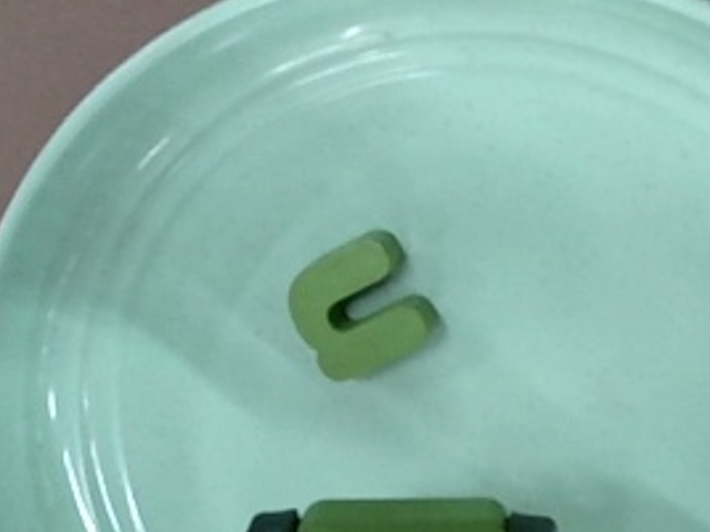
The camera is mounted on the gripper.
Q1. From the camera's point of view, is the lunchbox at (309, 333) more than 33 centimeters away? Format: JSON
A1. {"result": null}

